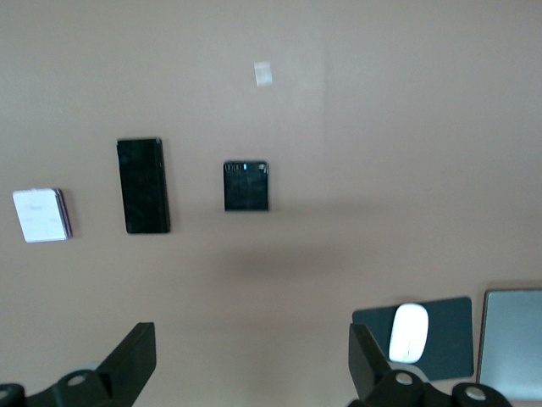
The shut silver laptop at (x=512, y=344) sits 57 cm from the camera.
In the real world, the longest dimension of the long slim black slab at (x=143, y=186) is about 16 cm.
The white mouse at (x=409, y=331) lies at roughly 56 cm from the camera.
